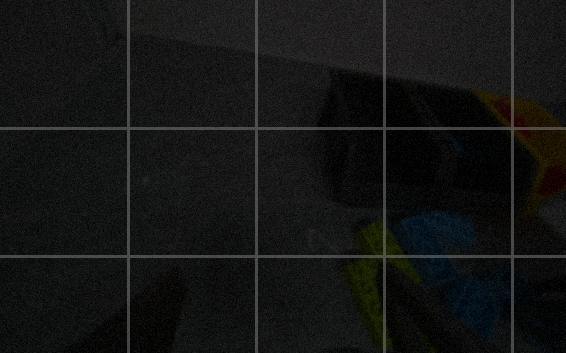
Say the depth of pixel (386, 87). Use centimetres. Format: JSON {"result_cm": 30.3}
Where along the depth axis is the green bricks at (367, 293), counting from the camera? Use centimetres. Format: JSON {"result_cm": 18.1}
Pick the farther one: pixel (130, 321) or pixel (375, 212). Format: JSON {"result": "pixel (375, 212)"}
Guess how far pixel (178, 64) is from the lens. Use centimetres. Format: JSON {"result_cm": 37.7}
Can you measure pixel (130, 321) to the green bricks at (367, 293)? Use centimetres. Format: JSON {"result_cm": 18.2}
